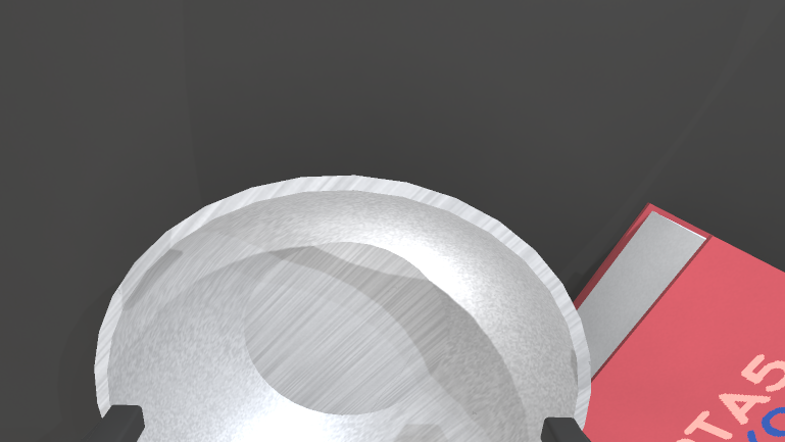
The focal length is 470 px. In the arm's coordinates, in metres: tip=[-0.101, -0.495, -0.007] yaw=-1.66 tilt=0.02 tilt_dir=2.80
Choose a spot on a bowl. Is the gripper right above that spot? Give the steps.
Bowl: at (342, 345)
Going straight down, the gripper lands at: (346, 330)
Error right in the image ≈ -0.001 m
Error up in the image ≈ -0.005 m
Image right, in the arm's axes = (cos(yaw), sin(yaw)) = (cos(-1.66), sin(-1.66)) = (-0.089, -0.996)
Image up, in the arm's axes = (-sin(yaw), cos(yaw)) = (0.996, -0.089)
Move = error right * image right + error up * image up = -0.001 * (-0.089, -0.996) + (-0.005) * (0.996, -0.089) = (-0.005, 0.001) m
Target = tip + move = (-0.101, -0.495) + (-0.005, 0.001) = (-0.106, -0.494) m
Length of the move = sqrt((-0.005)^2 + 0.001^2) = 0.005 m
Lined up (within 0.02 m)? 0.005 < 0.02, so yes
